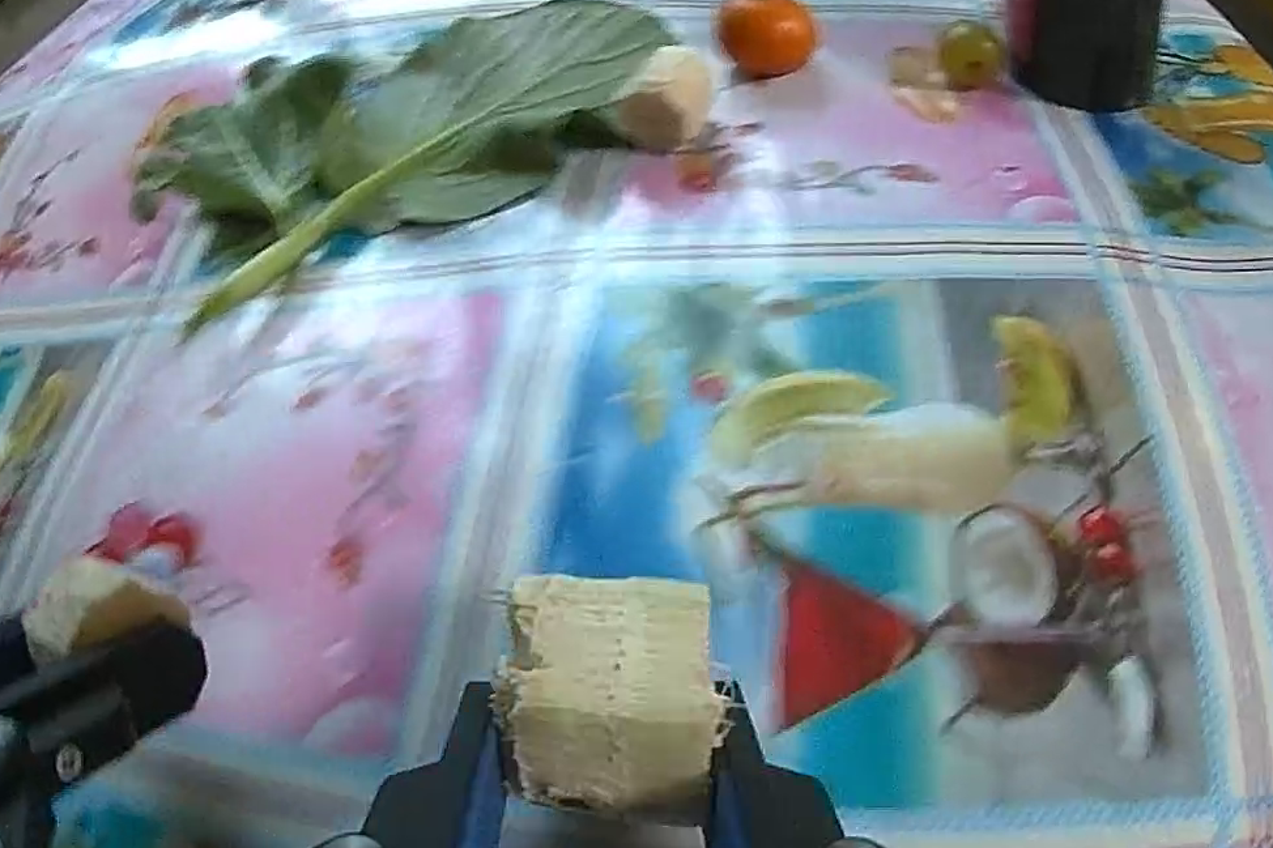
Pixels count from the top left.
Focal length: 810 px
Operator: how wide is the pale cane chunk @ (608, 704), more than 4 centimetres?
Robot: No.
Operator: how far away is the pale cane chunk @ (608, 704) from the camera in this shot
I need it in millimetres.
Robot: 96
